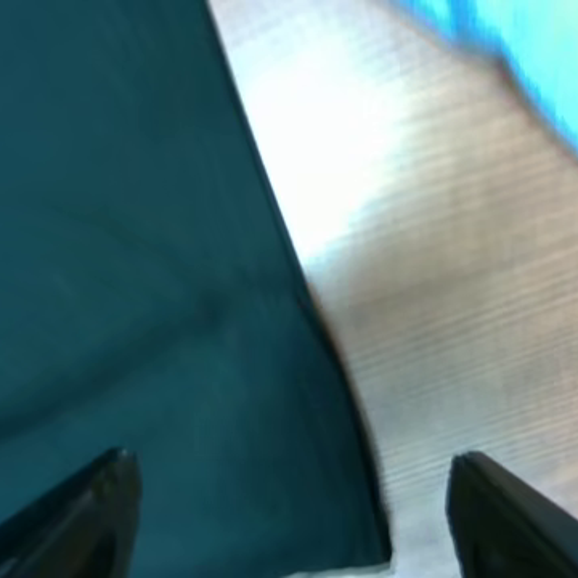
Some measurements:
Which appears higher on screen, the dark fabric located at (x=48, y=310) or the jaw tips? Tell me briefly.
In the picture, the dark fabric located at (x=48, y=310) appears higher than the jaw tips.
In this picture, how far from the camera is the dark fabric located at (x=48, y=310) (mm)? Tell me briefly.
Looks like 231 millimeters.
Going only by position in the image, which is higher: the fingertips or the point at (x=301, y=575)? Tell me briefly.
In the image, the fingertips appear higher than the point at (x=301, y=575).
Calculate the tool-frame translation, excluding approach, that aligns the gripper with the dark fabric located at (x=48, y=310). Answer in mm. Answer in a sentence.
It's 109 millimeters left and 34 millimeters down in the gripper's frame.
